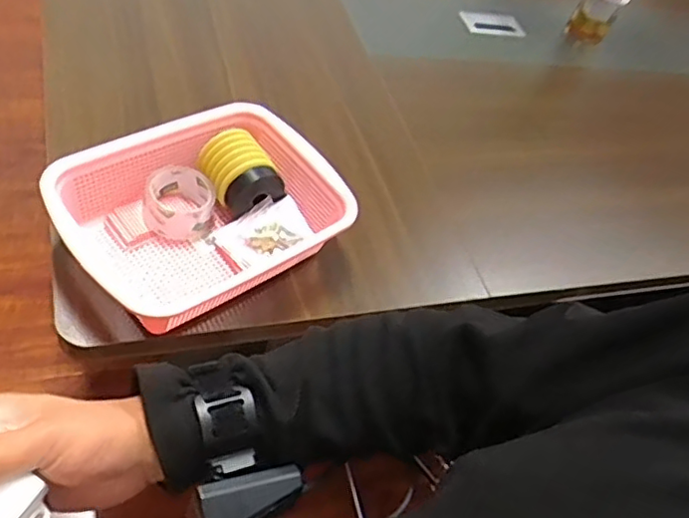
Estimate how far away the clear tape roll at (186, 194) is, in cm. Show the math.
Edges: (178, 165), (178, 241)
Real span ≈ 10.4 cm
Span in the image = 241 − 165 = 76 px
Focal length ≈ 630 px
Depth = focal length × real span ÷ span in the image = 630 × 10.4 ÷ 76 = 86.2 cm
